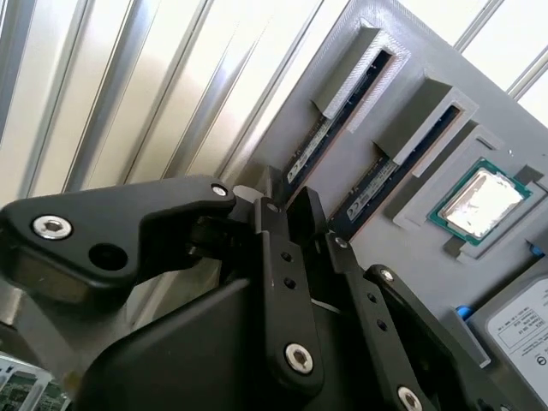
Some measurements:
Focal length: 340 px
- the surface at (x=156, y=124) z distance from camera: 0.15 m
- front-most of the hard drive at pixel (x=523, y=322), the surface at (x=227, y=338): The surface at (x=227, y=338)
- lens-to-surface at (x=177, y=354) distance: 0.06 m
- the processor chip at pixel (x=477, y=200) → the hard drive at pixel (x=523, y=322) length: 0.08 m
